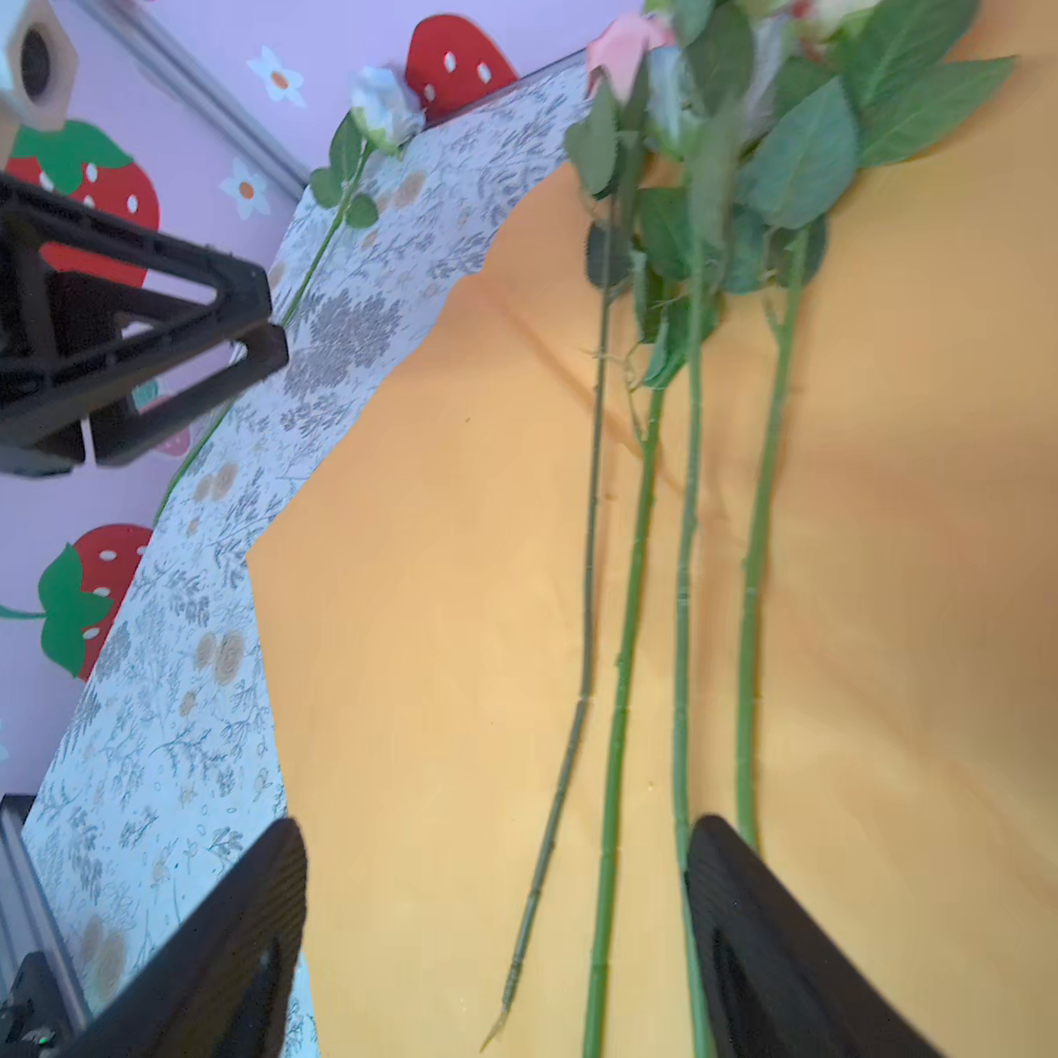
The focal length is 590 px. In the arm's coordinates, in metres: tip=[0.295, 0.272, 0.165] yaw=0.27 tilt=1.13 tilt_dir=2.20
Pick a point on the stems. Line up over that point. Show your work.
Stems: pixel (749, 594)
Where the gripper would land: (759, 872)
Error right in the picture ≈ 0.019 m
Error up in the picture ≈ 0.086 m
Picture right, in the arm's axes = (cos(yaw), sin(yaw)) = (cos(0.27), sin(0.27)) = (0.964, 0.267)
Picture up, in the arm's axes = (-sin(yaw), cos(yaw)) = (-0.267, 0.964)
Move = error right · picture right + error up · picture up = 0.019 · (0.964, 0.267) + 0.086 · (-0.267, 0.964) = (-0.005, 0.088) m
Target = tip + move = (0.295, 0.272) + (-0.005, 0.088) = (0.290, 0.360) m
Distance to move = √((-0.005)² + 0.088²) = 0.088 m
Lined up before the move (within 0.02 m)? 0.088 ≥ 0.02, so no
